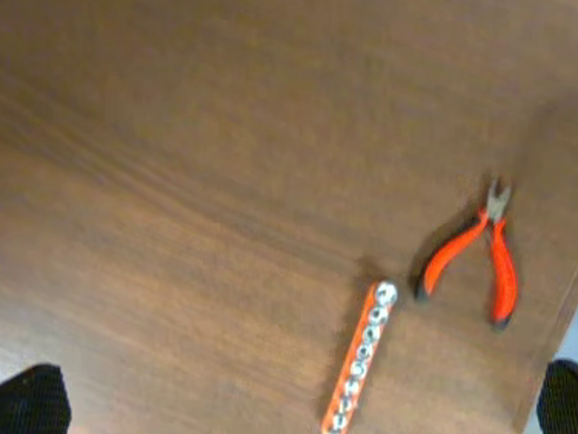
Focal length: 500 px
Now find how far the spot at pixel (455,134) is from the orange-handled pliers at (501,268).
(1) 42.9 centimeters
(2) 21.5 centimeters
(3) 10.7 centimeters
(3)
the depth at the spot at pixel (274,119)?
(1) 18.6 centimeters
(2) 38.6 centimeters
(2)
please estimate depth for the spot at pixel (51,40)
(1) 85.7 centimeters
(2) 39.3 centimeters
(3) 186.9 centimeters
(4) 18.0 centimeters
(2)
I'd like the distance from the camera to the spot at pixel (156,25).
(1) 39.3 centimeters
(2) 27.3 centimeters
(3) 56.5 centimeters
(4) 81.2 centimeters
(1)
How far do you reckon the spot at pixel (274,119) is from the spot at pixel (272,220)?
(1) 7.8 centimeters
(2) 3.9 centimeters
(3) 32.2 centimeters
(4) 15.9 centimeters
(1)
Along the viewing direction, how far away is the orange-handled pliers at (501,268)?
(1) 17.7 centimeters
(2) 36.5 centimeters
(2)
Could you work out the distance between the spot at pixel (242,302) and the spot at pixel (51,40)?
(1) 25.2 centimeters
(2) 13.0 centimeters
(1)
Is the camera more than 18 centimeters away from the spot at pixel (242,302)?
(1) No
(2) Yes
(2)
